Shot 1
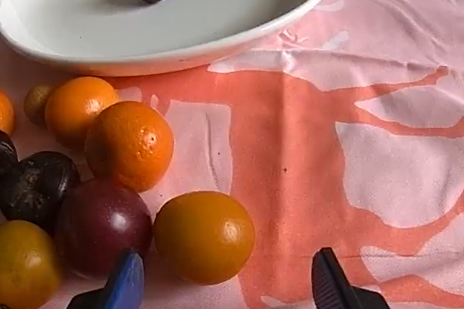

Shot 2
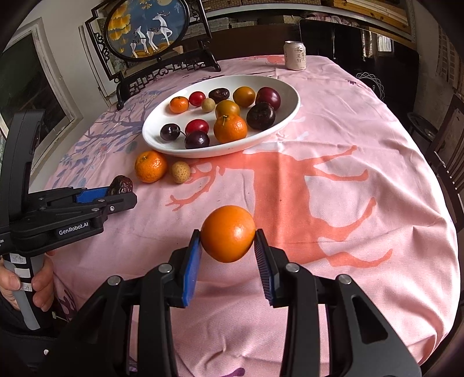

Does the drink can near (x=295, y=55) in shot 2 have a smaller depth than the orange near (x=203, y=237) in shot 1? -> No
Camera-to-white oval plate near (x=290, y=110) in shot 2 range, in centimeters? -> About 21.8 cm
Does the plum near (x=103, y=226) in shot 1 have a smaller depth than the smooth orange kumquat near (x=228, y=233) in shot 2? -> No
